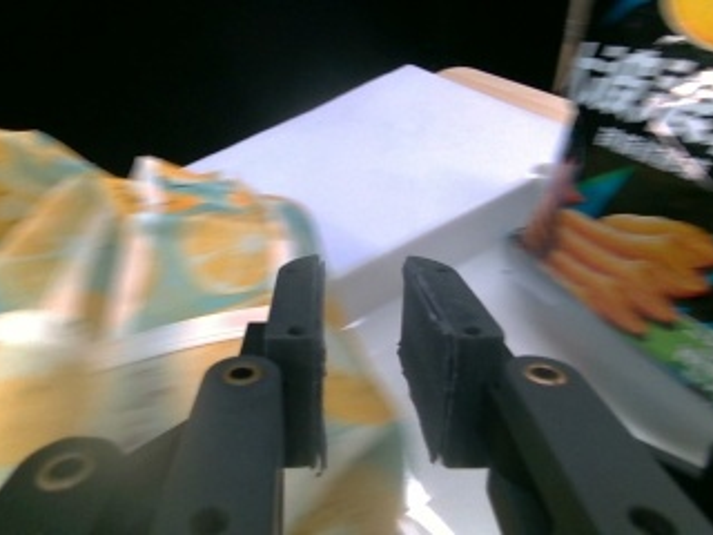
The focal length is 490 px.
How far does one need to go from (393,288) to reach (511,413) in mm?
212

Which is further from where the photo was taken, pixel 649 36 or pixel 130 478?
pixel 649 36

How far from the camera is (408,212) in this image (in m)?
0.343

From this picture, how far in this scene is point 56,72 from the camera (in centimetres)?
101.3

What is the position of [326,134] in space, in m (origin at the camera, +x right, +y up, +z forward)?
(-0.029, 0.124, 0.451)

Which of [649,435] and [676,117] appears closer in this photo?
[676,117]

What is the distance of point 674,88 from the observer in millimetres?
164

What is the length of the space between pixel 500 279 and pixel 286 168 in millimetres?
217

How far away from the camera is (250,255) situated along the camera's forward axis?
0.168m

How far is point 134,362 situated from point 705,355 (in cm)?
18.3

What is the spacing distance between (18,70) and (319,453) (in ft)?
4.055

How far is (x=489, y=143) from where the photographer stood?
0.391 metres

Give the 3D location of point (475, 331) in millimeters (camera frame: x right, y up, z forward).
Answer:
(18, -10, 77)

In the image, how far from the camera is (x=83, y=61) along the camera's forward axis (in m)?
1.030

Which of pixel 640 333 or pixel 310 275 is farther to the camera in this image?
pixel 640 333

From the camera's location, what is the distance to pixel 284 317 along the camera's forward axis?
0.258 feet

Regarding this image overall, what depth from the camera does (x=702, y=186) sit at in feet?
0.514
